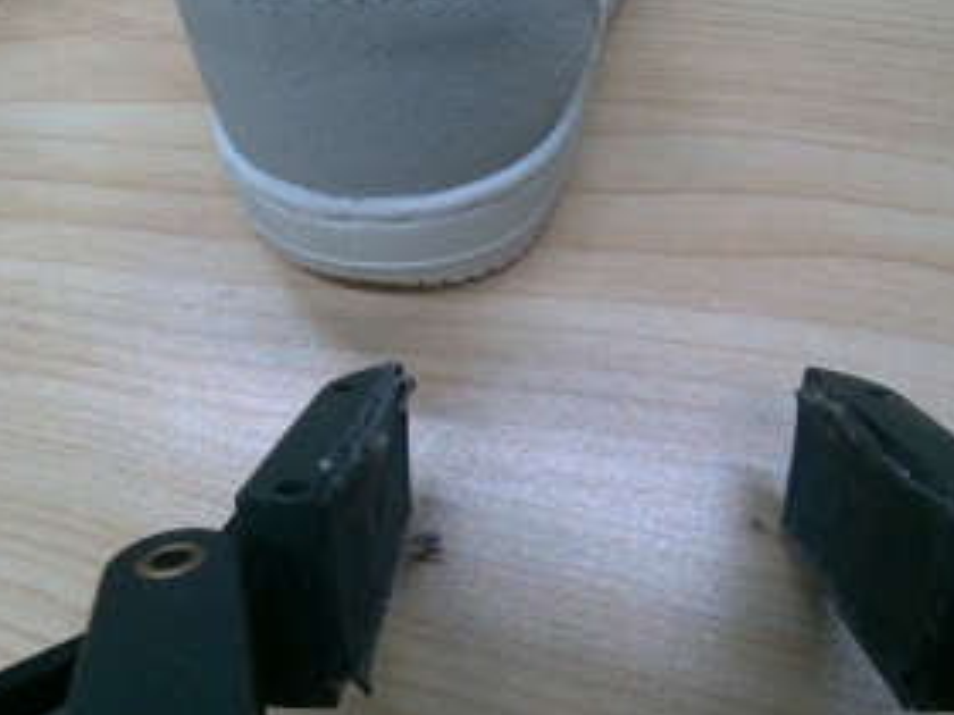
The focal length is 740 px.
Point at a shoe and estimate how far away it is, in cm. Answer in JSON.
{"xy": [400, 97], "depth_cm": 9.5}
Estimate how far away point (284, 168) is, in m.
0.10
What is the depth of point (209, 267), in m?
0.13
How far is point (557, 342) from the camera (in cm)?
12.2
